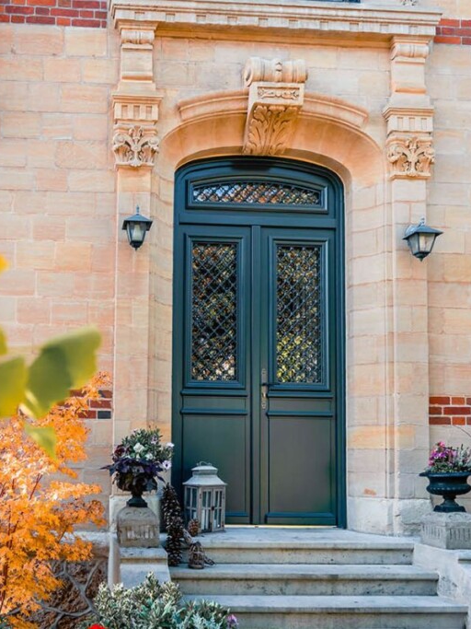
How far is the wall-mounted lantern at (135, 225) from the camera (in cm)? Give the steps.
Edge pixels: (152, 220), (129, 244)
Actual span ≈ 25.1 cm
Span in the image = √((152 - 129)² + (244 - 220)²) = 33 px
Focal length ≈ 1150 px
Depth = focal length × actual span / span in the image = 1150 × 25.1 / 33 = 874.7 cm
